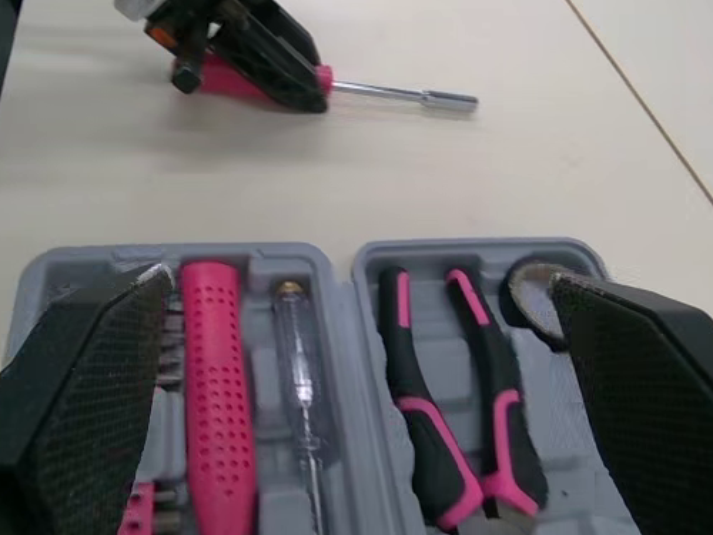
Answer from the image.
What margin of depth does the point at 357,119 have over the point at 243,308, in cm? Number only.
8.2
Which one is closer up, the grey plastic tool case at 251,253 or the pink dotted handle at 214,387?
pink dotted handle
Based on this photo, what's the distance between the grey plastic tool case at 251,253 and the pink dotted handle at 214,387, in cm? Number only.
5.8
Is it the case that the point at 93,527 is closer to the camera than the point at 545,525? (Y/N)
Y
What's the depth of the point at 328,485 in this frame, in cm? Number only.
18.5
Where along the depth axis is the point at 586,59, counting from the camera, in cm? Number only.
39.0
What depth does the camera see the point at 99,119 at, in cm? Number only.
26.7
